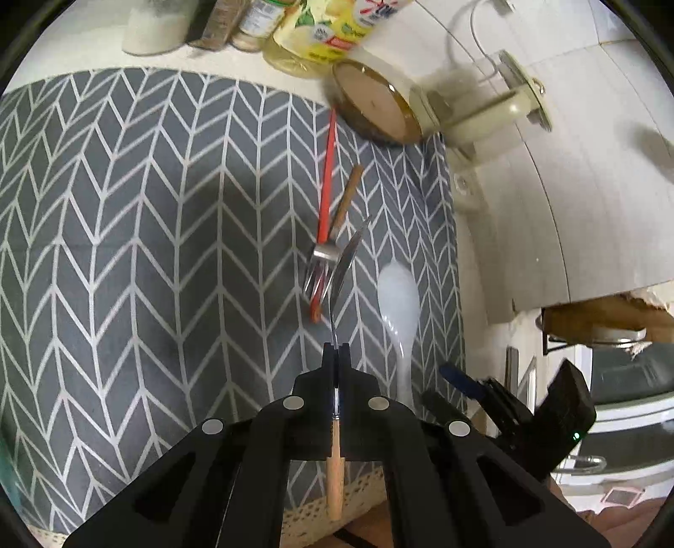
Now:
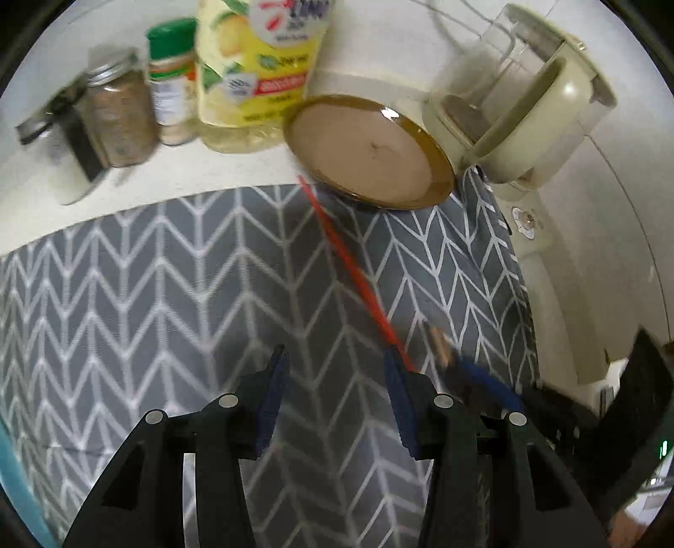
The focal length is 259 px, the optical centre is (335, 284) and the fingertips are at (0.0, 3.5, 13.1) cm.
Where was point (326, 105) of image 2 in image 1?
[355, 67]
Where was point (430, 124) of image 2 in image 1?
[413, 103]
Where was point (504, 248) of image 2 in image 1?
[445, 186]
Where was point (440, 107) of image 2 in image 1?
[425, 96]
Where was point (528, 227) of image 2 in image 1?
[462, 188]
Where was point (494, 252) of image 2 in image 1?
[437, 187]
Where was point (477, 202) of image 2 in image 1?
[434, 153]
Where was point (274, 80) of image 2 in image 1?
[341, 40]
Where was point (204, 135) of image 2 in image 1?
[267, 52]
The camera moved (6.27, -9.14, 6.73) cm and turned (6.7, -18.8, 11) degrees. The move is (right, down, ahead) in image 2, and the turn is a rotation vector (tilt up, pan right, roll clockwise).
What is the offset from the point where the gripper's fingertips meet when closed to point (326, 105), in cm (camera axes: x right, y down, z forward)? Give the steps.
Same point in image 1: (355, 67)
Lens distortion: too large to triangulate
Estimated depth ≈ 18.8 cm
Right of the camera ≈ -0.8 cm
Down from the camera ≈ -15.7 cm
Offset = (right, down, depth) − fingertips = (-0.8, -15.7, 18.8) − (0.0, 3.5, 13.1) = (-0.8, -19.2, 5.7) cm
Between the fingers? no
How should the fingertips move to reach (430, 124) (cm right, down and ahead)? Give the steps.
Same point in image 1: (413, 103)
Lens distortion: too large to triangulate
Estimated depth ≈ 21.0 cm
Right of the camera ≈ 9.5 cm
Down from the camera ≈ -15.9 cm
Offset = (right, down, depth) − fingertips = (9.5, -15.9, 21.0) − (0.0, 3.5, 13.1) = (9.5, -19.4, 7.9) cm
Between the fingers? no
